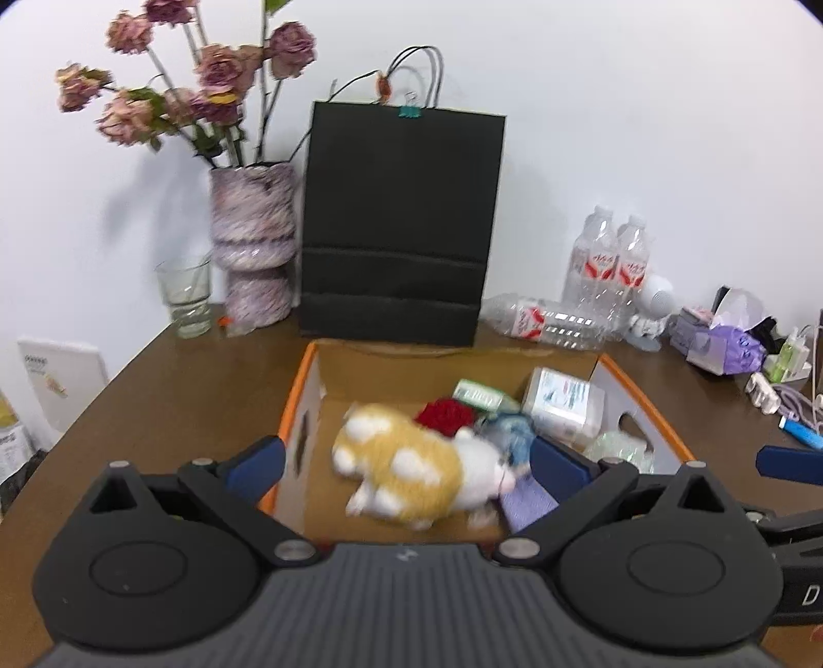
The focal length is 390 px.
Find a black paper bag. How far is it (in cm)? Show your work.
Location: (401, 226)
Opposite edges: (302, 214), (492, 233)
Size in the image = sqrt((492 - 302)^2 + (233 - 214)^2) = 191 px
Physical size ≈ 25.4 cm
Distance from the camera = focal length * physical size / size in the image = 390 * 25.4 / 191 = 51.9 cm
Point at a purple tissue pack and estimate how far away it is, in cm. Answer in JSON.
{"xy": [720, 350], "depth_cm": 50.1}
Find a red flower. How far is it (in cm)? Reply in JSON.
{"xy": [444, 415], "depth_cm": 36.5}
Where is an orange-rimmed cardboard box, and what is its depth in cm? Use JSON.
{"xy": [300, 391], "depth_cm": 31.4}
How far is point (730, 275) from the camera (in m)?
0.621
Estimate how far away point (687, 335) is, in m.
0.607
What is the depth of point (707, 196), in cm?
54.8
